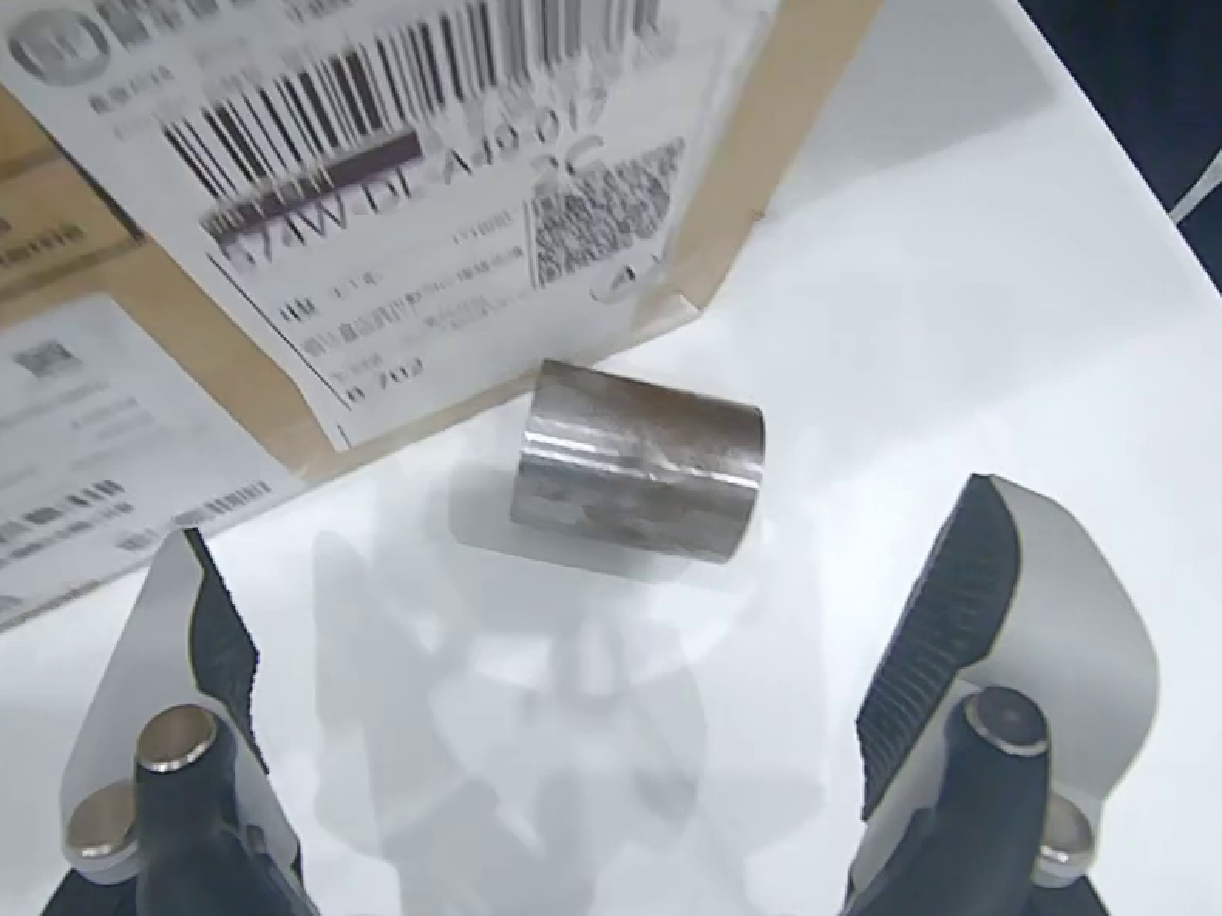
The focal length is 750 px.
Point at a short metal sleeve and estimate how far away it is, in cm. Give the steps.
Pixel: (640, 481)
Endpoints: (523, 440), (757, 494)
Apparent size = √((757 − 523)² + (494 − 440)²) = 240 px
Real size ≈ 4.9 cm
Depth = focal length × real size ÷ apparent size = 750 × 4.9 ÷ 240 = 15.3 cm
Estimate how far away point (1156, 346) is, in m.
0.202
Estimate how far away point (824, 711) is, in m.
0.172
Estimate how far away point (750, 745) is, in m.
0.169
